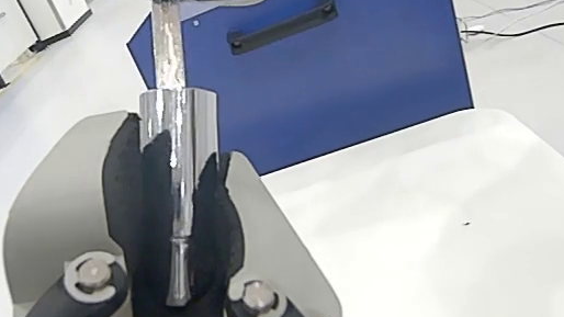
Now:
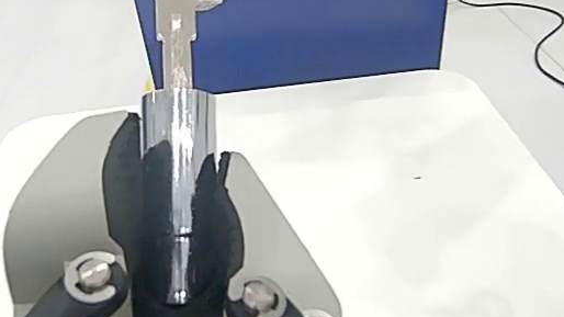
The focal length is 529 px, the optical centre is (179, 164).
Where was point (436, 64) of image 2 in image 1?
[469, 103]
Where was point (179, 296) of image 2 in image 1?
moved
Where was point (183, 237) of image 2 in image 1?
moved
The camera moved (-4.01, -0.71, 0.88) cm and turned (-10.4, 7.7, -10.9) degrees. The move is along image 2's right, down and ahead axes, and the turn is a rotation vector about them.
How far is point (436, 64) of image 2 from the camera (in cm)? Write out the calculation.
Same point in image 1: (469, 103)
Lens distortion: small
Corrected for the turn = (469, 103) rotated by (10.4, -7.7, 10.9) degrees = (404, 59)
Shift in x = 404 - 436 = -32 px
Pixels from centre = 404 - 179 = 225 px
Depth = (focal length · move right - pixels from centre · move ahead) / shift = (529 · (-4.01) - 225 · 0.88) / (-32) = (-2121.29 - 198) / (-32) = -2319.29 / (-32) = 72.5 cm
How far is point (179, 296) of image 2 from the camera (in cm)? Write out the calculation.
Same point in image 1: it moved, so can't triangulate
Estimated depth ≈ 10.9 cm
